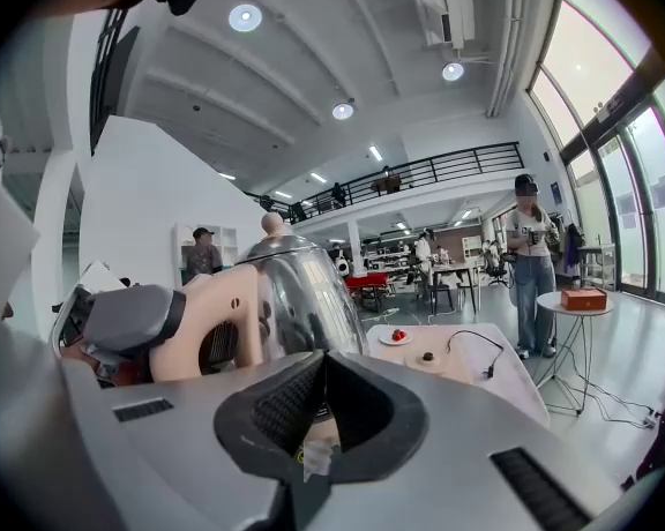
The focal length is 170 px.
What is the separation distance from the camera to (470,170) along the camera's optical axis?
3.253 meters

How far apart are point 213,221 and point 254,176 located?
16.815 feet

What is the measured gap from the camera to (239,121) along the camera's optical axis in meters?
3.789

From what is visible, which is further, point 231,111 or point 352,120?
point 352,120

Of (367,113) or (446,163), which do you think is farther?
(367,113)

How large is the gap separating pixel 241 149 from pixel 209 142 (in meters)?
1.096

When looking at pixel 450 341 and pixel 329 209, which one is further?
pixel 329 209

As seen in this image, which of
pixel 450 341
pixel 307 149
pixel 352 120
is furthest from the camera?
pixel 307 149

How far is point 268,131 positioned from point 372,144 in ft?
10.570

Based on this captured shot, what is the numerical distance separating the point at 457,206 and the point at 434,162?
5.101 ft

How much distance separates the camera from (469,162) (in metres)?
3.219

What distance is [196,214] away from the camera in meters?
2.015

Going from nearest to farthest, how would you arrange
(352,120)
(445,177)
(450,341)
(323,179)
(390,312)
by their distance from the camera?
(450,341), (390,312), (445,177), (352,120), (323,179)

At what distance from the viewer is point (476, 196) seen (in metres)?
3.558

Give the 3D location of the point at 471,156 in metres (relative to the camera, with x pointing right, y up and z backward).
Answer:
(3.366, 2.590, -3.156)

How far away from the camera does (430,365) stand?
457 mm

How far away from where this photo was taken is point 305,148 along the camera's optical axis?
204.58 inches

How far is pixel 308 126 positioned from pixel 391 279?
17.333 ft

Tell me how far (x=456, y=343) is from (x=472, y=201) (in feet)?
17.514

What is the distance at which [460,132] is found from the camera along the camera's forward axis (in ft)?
10.559

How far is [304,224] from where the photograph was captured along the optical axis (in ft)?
17.926

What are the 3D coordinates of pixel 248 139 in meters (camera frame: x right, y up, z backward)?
(-2.630, 4.044, -4.471)

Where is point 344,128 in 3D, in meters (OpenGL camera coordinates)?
(0.414, 4.218, -4.558)
